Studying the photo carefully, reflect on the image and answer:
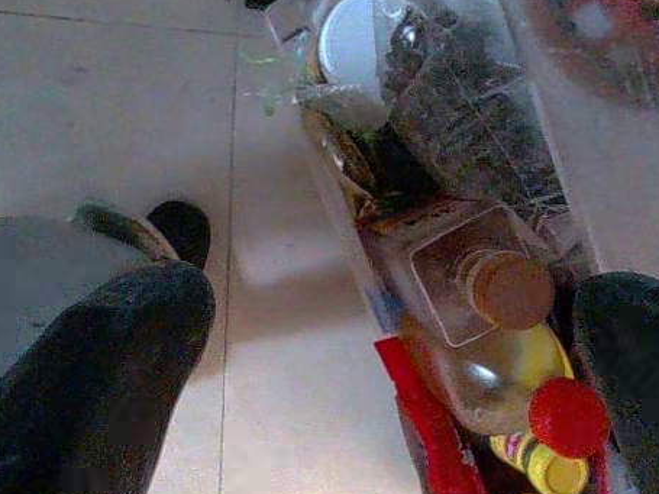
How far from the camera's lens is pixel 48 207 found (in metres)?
0.57

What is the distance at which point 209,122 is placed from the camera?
1.907ft

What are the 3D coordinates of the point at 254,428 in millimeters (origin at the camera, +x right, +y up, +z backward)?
(-79, -190, -625)

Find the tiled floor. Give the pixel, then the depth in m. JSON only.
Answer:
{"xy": [51, 77], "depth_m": 0.553}

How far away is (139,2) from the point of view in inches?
21.83

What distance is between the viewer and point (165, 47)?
0.56 meters

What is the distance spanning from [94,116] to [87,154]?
37 mm

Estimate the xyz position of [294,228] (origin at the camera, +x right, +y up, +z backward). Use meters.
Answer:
(-0.036, 0.020, -0.608)

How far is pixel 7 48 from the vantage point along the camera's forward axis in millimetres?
544

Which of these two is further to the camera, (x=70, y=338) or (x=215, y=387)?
(x=215, y=387)

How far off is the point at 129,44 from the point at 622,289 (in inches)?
22.14

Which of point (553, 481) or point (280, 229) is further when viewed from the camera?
point (280, 229)

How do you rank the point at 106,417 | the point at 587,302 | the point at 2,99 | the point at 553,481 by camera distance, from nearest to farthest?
the point at 106,417
the point at 587,302
the point at 553,481
the point at 2,99

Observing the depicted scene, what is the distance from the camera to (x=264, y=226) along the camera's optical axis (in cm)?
60.4

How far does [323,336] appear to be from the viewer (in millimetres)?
623

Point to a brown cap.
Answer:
(507,290)

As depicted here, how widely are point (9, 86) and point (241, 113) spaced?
215 millimetres

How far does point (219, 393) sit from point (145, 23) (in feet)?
1.23

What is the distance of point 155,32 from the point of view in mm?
561
